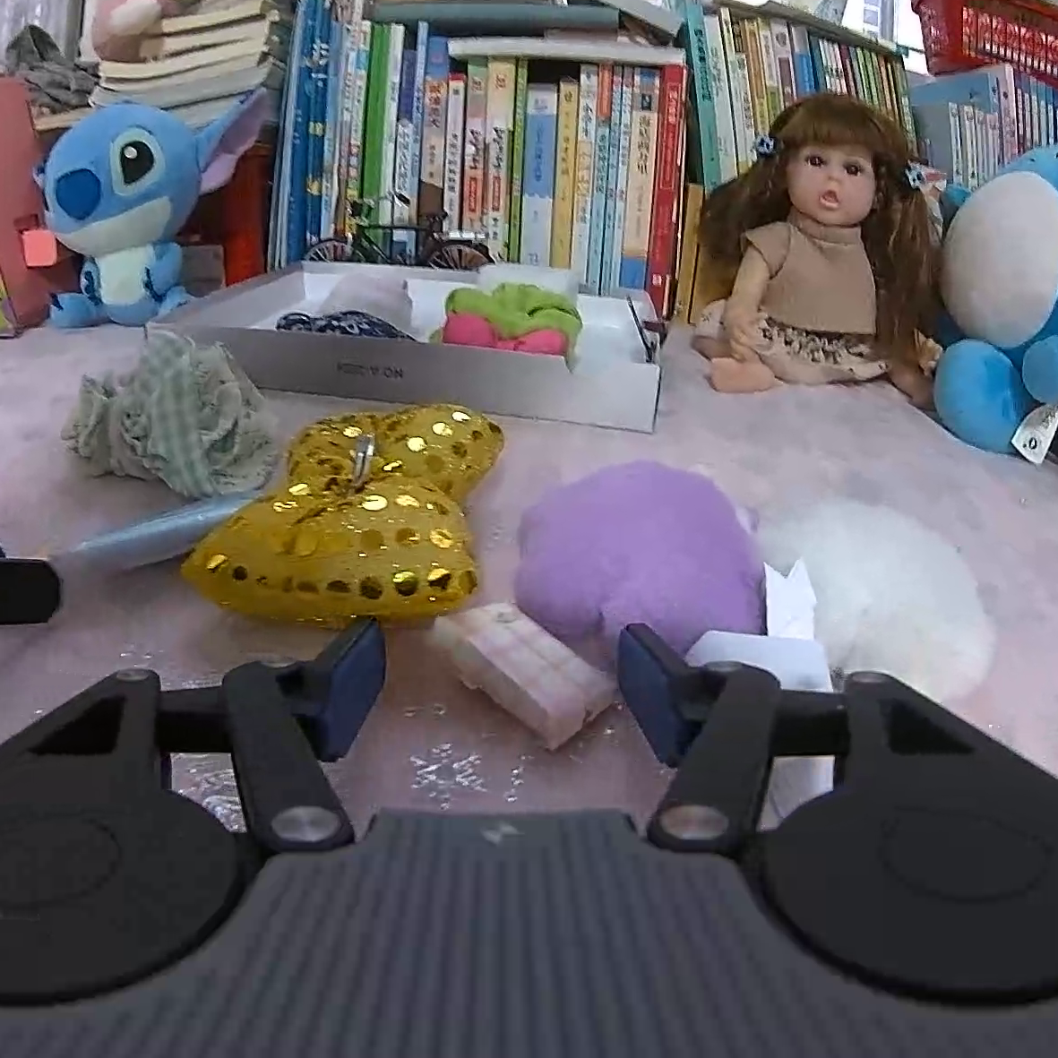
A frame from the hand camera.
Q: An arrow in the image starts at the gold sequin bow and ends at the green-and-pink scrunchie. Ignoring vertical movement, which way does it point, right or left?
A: right
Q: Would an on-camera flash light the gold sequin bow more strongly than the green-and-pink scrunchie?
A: yes
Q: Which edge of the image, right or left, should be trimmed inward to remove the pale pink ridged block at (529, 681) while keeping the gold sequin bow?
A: right
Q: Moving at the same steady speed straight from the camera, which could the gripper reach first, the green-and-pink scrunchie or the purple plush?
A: the purple plush
